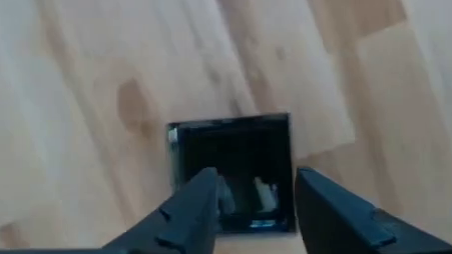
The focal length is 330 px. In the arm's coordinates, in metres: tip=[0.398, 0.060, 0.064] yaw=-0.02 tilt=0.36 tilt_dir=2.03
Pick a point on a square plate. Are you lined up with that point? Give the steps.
Square plate: pixel (233, 169)
Going straight down, the gripper lands at: (268, 156)
Error right in the image ≈ -0.018 m
Error up in the image ≈ -0.006 m
Image right, in the arm's axes = (cos(yaw), sin(yaw)) = (cos(-0.02), sin(-0.02)) = (1.000, -0.020)
Image up, in the arm's axes = (-sin(yaw), cos(yaw)) = (0.020, 1.000)
Move = error right · image right + error up · image up = -0.018 · (1.000, -0.020) + (-0.006) · (0.020, 1.000) = (-0.018, -0.006) m
New position = tip + move = (0.398, 0.060) + (-0.018, -0.006) = (0.380, 0.054) m
Length of the move = √((-0.018)² + (-0.006)²) = 0.019 m
Lined up (within 0.02 m)? 0.019 < 0.02, so yes
